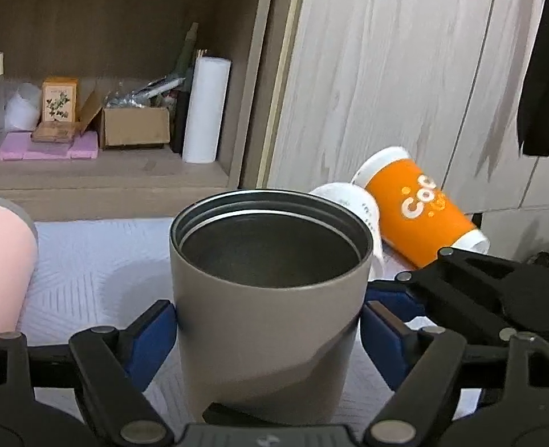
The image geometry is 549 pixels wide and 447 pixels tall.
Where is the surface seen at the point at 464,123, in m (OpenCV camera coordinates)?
(0.375, -0.193, 0.762)

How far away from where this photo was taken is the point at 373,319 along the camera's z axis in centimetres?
13.4

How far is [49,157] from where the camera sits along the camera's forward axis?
0.626 metres

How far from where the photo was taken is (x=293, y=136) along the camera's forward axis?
637 millimetres

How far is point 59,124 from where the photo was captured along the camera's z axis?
686mm

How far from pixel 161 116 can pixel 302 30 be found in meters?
0.304

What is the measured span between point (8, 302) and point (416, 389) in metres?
0.211

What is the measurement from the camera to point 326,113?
63.7 cm

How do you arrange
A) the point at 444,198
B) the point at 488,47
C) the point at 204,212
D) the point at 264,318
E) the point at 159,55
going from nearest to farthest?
the point at 264,318 → the point at 204,212 → the point at 444,198 → the point at 488,47 → the point at 159,55

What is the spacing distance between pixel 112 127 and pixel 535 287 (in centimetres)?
68.3

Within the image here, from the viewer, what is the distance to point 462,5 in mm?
623

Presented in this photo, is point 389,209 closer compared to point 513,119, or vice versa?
point 389,209

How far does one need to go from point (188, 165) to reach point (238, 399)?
616 mm

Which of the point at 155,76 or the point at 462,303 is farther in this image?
the point at 155,76

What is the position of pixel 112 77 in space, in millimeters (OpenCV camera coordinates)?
(-332, -297, 793)

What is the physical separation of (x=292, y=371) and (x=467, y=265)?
0.100 metres

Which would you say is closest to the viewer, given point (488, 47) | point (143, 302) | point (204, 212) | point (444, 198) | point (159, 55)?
point (204, 212)

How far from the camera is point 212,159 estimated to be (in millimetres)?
743

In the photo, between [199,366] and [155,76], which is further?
[155,76]

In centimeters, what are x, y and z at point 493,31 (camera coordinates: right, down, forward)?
(42.2, -36.3, 67.6)

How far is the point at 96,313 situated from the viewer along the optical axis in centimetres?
26.0

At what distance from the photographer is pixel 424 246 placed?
14.56 inches

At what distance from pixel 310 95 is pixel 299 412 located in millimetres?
538
